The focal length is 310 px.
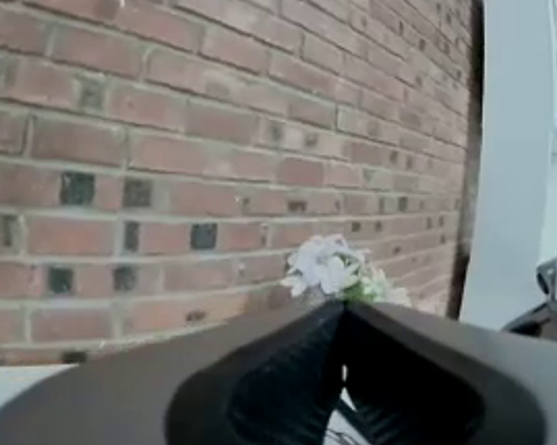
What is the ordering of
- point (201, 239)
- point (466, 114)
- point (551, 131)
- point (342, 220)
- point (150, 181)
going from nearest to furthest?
point (150, 181) → point (201, 239) → point (342, 220) → point (551, 131) → point (466, 114)

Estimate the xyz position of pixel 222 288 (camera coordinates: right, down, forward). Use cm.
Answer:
(-9.1, 10.9, 52.8)

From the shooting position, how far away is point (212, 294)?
0.518m

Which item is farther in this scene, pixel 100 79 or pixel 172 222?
pixel 172 222

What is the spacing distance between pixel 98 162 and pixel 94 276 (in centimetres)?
14.9

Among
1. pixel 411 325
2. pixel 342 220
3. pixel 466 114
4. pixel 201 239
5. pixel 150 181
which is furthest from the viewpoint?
pixel 466 114

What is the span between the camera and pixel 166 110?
0.413 metres

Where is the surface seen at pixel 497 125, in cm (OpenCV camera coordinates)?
(75.8, -31.0, 87.9)

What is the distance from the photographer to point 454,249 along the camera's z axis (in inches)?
41.92

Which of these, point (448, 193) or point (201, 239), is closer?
point (201, 239)

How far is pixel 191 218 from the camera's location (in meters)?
0.472

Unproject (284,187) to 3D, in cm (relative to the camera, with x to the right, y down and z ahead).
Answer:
(1.0, -6.2, 55.9)

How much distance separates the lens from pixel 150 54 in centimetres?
38.0

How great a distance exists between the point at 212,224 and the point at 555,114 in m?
1.093

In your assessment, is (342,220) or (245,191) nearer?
(245,191)

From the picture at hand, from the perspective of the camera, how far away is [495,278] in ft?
3.062

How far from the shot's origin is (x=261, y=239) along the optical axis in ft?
1.819

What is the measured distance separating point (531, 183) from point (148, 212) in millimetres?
1065

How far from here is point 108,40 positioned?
34.5 centimetres

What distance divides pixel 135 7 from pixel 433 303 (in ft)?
3.807

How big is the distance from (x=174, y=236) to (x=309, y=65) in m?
0.381

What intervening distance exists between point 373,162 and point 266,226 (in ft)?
1.030

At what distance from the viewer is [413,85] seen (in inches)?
29.06
